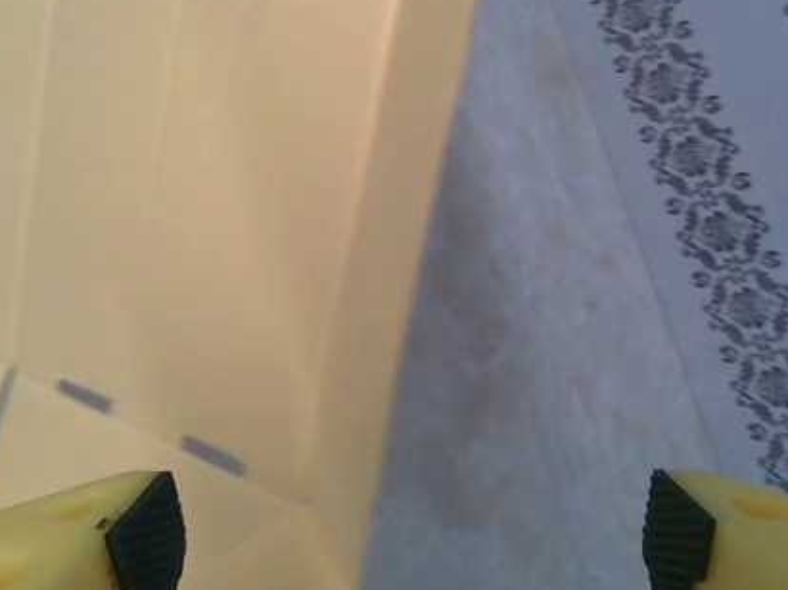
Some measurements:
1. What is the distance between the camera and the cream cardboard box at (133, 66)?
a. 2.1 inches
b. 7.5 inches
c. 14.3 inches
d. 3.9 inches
b
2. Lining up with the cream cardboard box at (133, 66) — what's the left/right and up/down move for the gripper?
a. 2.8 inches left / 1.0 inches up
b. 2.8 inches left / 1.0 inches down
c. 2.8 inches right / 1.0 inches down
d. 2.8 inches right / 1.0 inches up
a
